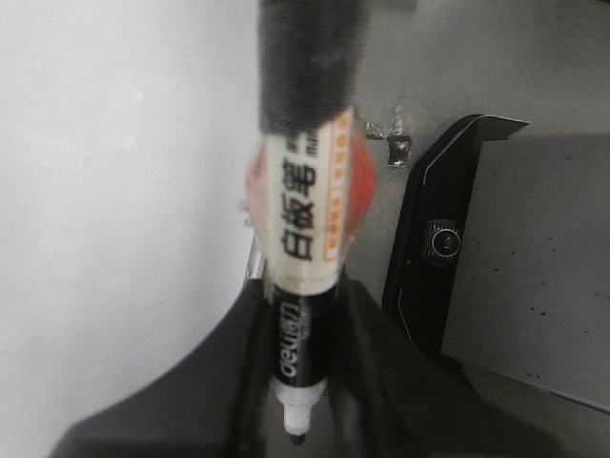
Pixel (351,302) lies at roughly 10.5 cm from the camera.
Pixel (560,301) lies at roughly 56.3 cm from the camera.
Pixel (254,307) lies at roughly 10.5 cm from the camera.
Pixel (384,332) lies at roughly 9.4 cm from the camera.
